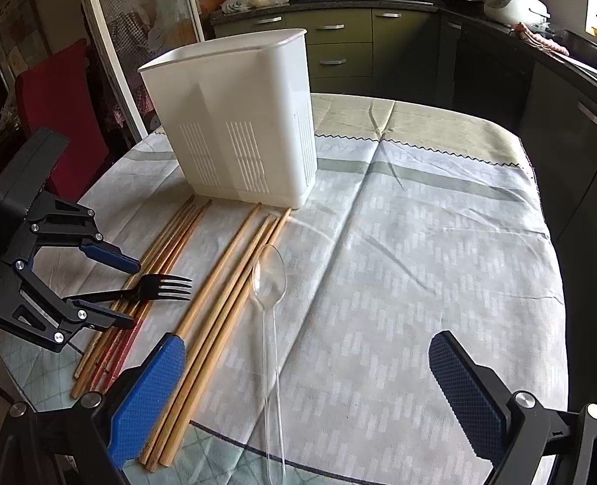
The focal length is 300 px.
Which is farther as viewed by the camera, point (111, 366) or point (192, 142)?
point (192, 142)

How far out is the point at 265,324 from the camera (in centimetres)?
21.2

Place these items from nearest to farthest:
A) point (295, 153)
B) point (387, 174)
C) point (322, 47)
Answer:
point (295, 153) < point (387, 174) < point (322, 47)

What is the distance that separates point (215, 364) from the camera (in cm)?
19.5

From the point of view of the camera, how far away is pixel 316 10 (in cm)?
125.3

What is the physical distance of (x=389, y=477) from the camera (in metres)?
0.132

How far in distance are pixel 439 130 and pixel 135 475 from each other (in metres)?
0.492

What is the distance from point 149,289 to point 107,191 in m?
0.242

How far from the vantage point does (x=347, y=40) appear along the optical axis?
4.519ft

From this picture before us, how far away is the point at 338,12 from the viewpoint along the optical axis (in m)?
1.251

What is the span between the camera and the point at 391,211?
0.878 feet

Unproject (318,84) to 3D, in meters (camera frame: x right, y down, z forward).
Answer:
(0.114, -0.942, 1.617)

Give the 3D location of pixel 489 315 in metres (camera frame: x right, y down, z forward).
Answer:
(0.143, 0.054, 0.188)

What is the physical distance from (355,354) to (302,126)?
0.586 ft

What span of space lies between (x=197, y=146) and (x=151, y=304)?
148mm

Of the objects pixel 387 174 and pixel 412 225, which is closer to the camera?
pixel 412 225

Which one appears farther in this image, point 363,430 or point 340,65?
point 340,65

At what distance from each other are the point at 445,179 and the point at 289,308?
21.4cm

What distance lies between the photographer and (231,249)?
0.853 feet

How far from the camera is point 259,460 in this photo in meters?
0.149

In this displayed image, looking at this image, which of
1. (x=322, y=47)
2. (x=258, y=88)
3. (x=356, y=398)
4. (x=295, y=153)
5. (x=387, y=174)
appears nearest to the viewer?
(x=356, y=398)

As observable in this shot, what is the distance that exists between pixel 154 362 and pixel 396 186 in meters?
0.268

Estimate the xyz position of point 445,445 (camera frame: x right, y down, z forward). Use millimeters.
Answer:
(91, 125, 137)
